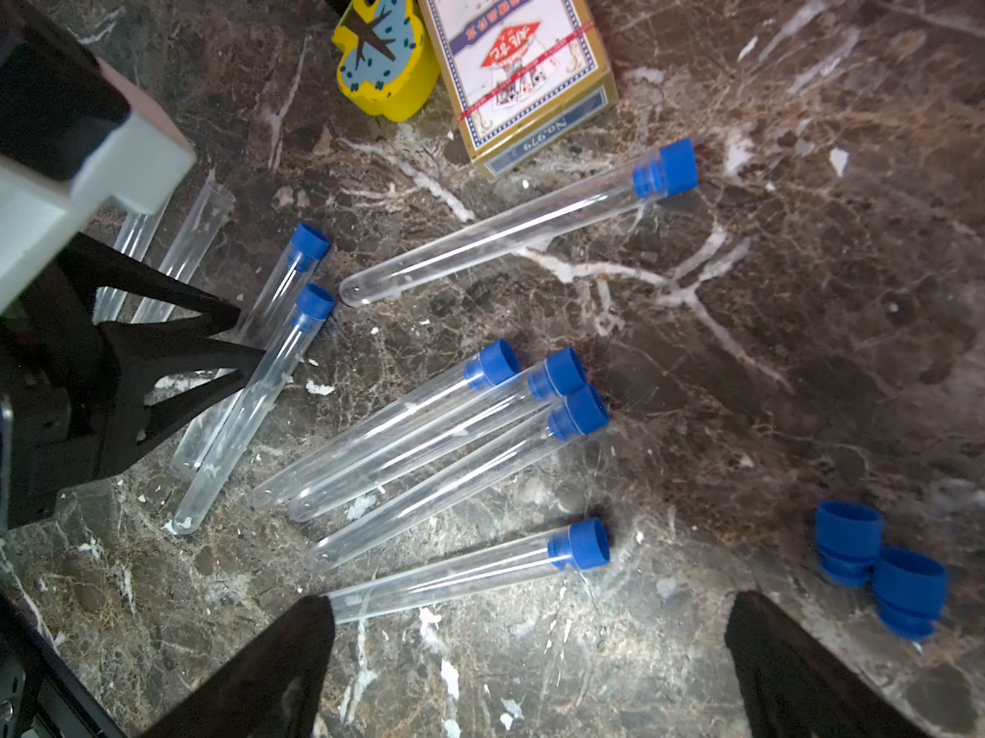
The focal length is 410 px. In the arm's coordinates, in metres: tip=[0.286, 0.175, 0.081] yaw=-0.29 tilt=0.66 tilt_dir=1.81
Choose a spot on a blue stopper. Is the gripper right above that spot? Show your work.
Blue stopper: pixel (580, 547)
Going straight down, the gripper lands at: (583, 549)
Error right in the image ≈ 0.000 m
Error up in the image ≈ 0.001 m
Image right, in the arm's axes = (cos(yaw), sin(yaw)) = (cos(-0.29), sin(-0.29)) = (0.958, -0.286)
Image up, in the arm's axes = (-sin(yaw), cos(yaw)) = (0.286, 0.958)
Move = error right × image right + error up × image up = 0.000 × (0.958, -0.286) + 0.001 × (0.286, 0.958) = (0.000, 0.001) m
Target = tip + move = (0.286, 0.175) + (0.000, 0.001) = (0.286, 0.176) m
Length of the move = √(0.000² + 0.001²) = 0.001 m
Lined up (within 0.02 m)? 0.001 < 0.02, so yes
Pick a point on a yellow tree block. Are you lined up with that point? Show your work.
Yellow tree block: pixel (388, 72)
Going straight down, the gripper lands at: (583, 549)
Error right in the image ≈ -0.086 m
Error up in the image ≈ 0.187 m
Image right, in the arm's axes = (cos(yaw), sin(yaw)) = (cos(-0.29), sin(-0.29)) = (0.958, -0.286)
Image up, in the arm's axes = (-sin(yaw), cos(yaw)) = (0.286, 0.958)
Move = error right × image right + error up × image up = -0.086 × (0.958, -0.286) + 0.187 × (0.286, 0.958) = (-0.029, 0.204) m
Target = tip + move = (0.286, 0.175) + (-0.029, 0.204) = (0.257, 0.379) m
Length of the move = √((-0.029)² + 0.204²) = 0.206 m
Lined up (within 0.02 m)? 0.206 ≥ 0.02, so no
